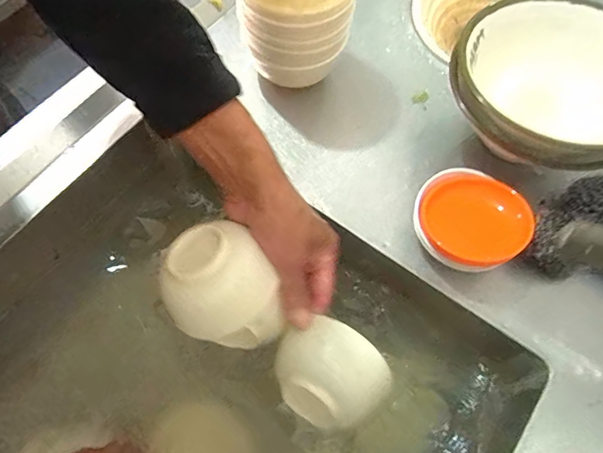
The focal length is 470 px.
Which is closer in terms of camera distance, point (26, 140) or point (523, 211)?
point (523, 211)

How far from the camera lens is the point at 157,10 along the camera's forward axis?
0.364m

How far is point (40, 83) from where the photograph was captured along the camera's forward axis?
0.669 meters

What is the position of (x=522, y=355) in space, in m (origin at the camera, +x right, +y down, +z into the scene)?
(0.212, 0.123, 0.447)

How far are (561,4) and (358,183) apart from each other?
0.276 m

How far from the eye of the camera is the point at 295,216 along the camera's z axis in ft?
1.298

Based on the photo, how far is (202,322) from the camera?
398 mm

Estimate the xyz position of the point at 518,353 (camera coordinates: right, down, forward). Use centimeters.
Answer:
(20.9, 12.1, 44.9)

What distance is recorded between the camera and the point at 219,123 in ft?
1.259

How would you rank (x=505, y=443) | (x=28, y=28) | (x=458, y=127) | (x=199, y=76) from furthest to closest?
(x=28, y=28) > (x=458, y=127) > (x=505, y=443) > (x=199, y=76)

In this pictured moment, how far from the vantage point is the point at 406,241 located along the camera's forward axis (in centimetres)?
44.5

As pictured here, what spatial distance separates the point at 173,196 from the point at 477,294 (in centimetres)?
35.7

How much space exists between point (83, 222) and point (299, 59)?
302 millimetres

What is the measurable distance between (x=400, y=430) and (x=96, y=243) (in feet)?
1.258

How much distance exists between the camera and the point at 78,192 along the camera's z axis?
21.09 inches

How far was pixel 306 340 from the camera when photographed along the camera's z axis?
403 mm

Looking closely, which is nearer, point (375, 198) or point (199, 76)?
point (199, 76)

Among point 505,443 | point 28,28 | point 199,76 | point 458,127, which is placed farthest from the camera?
point 28,28

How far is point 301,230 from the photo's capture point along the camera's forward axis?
1.306ft

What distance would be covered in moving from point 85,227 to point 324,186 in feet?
0.913

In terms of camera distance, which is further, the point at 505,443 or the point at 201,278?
the point at 505,443

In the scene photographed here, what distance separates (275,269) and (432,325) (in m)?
0.190

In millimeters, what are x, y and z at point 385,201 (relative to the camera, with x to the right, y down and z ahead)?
(83, -25, 466)
